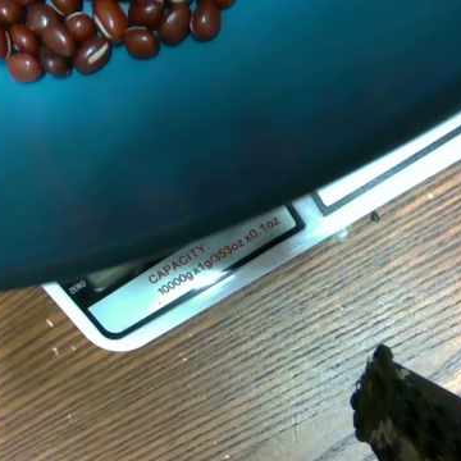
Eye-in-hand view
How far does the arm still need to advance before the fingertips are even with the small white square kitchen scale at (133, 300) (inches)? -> 1.3
